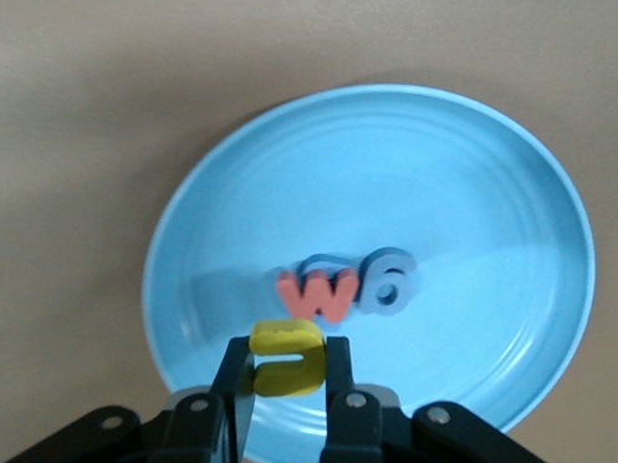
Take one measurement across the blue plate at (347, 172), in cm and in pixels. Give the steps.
True size ≈ 18.7 cm
Opposite edges: (160, 222), (593, 274)
Size in pixels = √((593 − 160)² + (274 − 222)²) = 436 px
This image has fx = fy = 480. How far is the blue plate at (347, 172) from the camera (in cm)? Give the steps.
Depth = focal length × true size / size in pixels = 480 × 18.7 / 436 = 20.6 cm
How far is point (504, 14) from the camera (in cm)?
19.8
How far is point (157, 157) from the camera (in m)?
0.207
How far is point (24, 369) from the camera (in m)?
0.236
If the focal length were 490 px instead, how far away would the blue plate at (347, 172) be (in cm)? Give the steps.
Depth = focal length × true size / size in pixels = 490 × 18.7 / 436 = 21.0 cm
